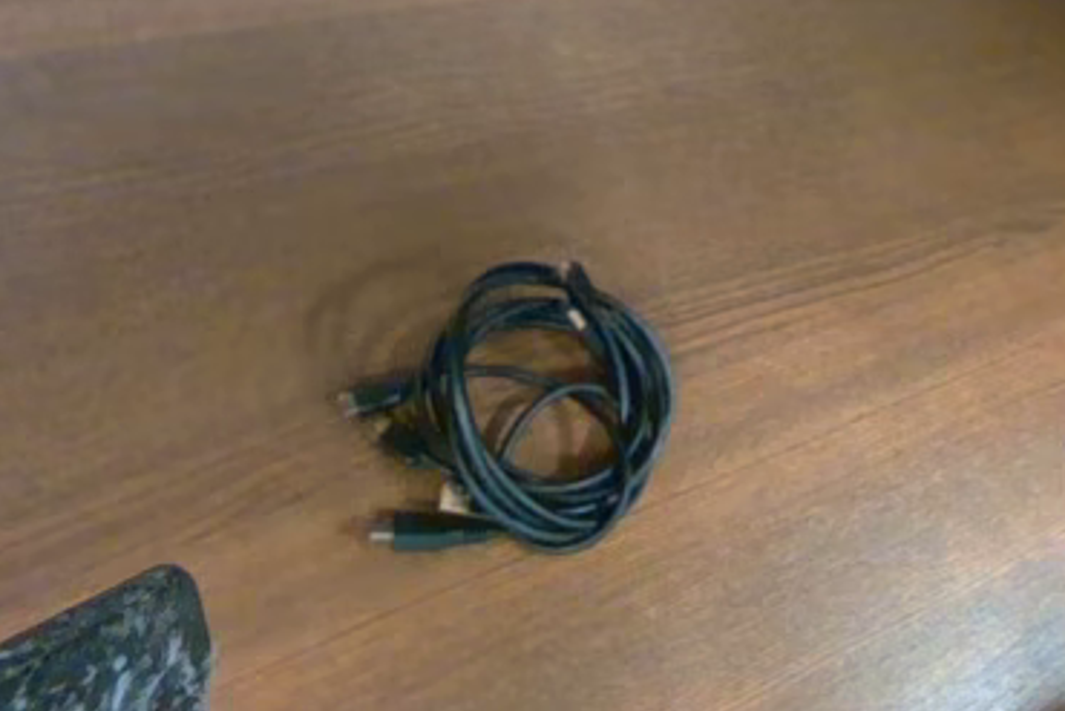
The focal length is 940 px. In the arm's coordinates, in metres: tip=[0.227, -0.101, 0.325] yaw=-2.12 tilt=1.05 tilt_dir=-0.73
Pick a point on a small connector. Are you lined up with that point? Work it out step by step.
Small connector: pixel (418, 531)
Spot straight below the gripper: below the picture
Offset right in the picture ≈ -0.013 m
Offset up in the picture ≈ 0.110 m
Picture right, in the arm's axes = (cos(yaw), sin(yaw)) = (cos(-2.12), sin(-2.12)) = (-0.522, -0.853)
Picture up, in the arm's axes = (-sin(yaw), cos(yaw)) = (0.853, -0.522)
Move = offset right × picture right + offset up × picture up = -0.013 × (-0.522, -0.853) + 0.110 × (0.853, -0.522) = (0.101, -0.046) m
Target = tip + move = (0.227, -0.101) + (0.101, -0.046) = (0.328, -0.147) m
Distance to move = √(0.101² + (-0.046)²) = 0.111 m
Lined up (within 0.02 m)? 0.111 ≥ 0.02, so no
